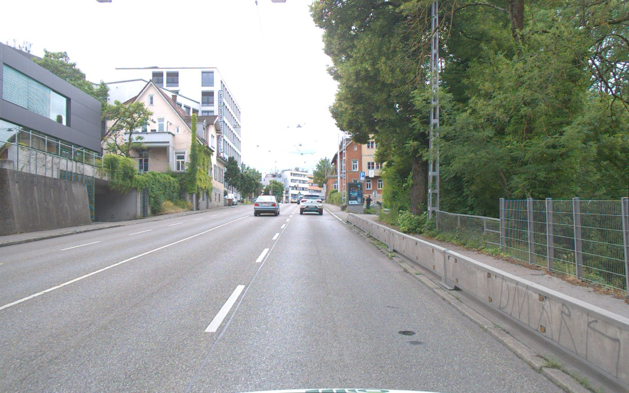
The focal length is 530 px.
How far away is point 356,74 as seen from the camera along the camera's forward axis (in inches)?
773

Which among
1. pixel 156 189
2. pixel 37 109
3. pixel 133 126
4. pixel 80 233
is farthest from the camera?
pixel 133 126

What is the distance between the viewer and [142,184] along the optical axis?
135ft

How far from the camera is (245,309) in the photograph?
7033mm

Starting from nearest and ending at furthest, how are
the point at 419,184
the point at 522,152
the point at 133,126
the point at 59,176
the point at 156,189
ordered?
the point at 522,152, the point at 419,184, the point at 59,176, the point at 156,189, the point at 133,126

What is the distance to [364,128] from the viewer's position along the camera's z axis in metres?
23.1

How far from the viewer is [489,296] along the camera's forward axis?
692 cm

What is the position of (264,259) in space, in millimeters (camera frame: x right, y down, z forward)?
(-1301, 1480, 12483)

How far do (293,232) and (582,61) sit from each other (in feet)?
38.4

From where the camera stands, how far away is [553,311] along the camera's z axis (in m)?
5.06

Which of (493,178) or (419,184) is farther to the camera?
(419,184)

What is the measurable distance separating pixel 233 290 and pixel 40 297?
282 cm

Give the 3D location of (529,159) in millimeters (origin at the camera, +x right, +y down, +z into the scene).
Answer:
(6165, -933, 15557)

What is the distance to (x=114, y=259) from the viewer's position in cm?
1237

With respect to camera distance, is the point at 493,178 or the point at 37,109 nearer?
the point at 493,178

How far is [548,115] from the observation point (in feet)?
50.4

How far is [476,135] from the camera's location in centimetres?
1473

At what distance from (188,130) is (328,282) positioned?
51.9m

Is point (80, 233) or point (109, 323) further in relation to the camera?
point (80, 233)

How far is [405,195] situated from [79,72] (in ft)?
150

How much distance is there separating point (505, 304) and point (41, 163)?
2535 cm

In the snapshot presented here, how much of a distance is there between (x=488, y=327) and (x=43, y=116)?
37330mm

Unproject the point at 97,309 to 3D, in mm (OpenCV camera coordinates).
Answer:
(-2930, 1462, 6968)
